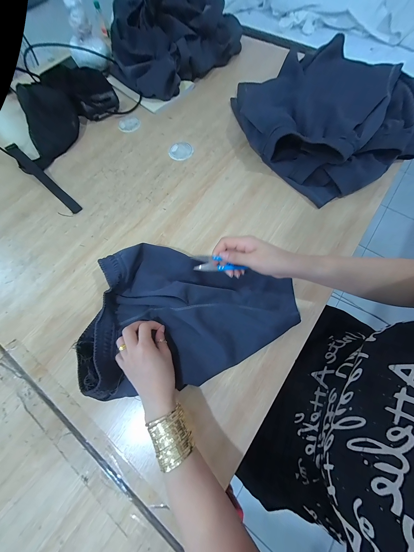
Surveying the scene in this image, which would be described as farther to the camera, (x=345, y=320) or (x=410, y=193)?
(x=410, y=193)

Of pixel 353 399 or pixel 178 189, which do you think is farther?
pixel 178 189

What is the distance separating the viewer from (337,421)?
196mm

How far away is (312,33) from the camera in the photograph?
71.4 cm

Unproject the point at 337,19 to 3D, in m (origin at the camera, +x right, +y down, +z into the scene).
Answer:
(0.458, -0.904, 0.683)

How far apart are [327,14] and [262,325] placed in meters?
1.093

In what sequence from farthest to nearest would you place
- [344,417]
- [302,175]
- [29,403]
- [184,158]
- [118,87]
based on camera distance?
[118,87]
[184,158]
[302,175]
[29,403]
[344,417]

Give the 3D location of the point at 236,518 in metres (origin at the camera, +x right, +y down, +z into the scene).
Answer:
(0.037, 0.297, 0.238)

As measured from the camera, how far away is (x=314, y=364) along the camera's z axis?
1.118ft

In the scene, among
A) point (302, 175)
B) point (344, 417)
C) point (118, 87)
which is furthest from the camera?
point (118, 87)

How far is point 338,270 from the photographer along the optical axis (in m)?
0.297

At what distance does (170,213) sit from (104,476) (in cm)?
49.5

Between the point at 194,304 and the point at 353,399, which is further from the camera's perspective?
the point at 194,304

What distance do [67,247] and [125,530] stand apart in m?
0.503

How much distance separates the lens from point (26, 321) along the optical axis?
387 millimetres

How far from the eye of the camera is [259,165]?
19.92 inches

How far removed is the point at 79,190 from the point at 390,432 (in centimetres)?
67.4

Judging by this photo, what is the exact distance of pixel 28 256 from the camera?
436mm

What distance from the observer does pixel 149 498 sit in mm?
290

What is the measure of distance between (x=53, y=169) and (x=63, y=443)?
0.617m

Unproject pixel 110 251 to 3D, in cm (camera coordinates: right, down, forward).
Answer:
(-21.5, -5.6, 43.3)

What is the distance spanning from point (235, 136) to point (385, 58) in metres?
0.682

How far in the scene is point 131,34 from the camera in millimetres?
527
